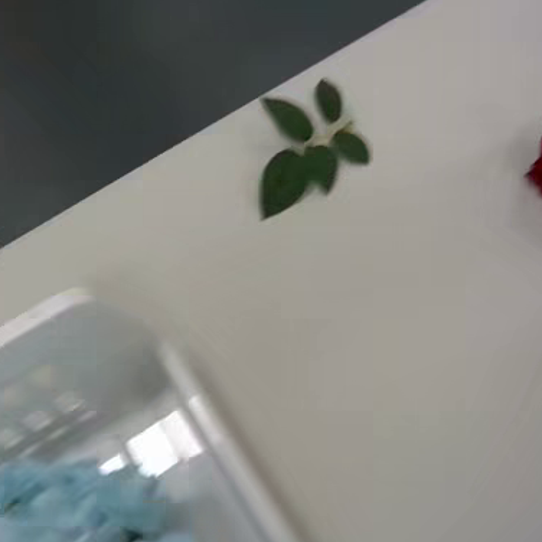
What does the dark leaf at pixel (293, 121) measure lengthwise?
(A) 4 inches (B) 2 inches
(B)
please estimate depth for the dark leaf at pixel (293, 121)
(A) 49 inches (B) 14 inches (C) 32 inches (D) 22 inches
(D)
